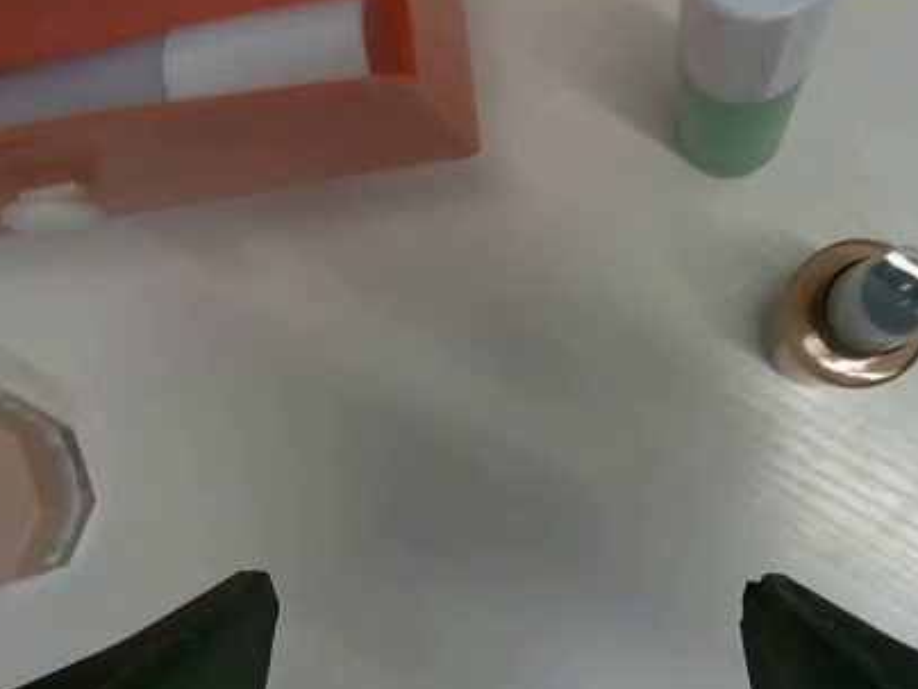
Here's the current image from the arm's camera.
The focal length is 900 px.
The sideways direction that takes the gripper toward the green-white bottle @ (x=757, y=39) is right.
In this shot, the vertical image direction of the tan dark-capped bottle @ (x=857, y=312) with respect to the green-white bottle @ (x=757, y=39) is down.
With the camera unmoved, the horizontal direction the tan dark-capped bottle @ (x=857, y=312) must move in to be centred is left.
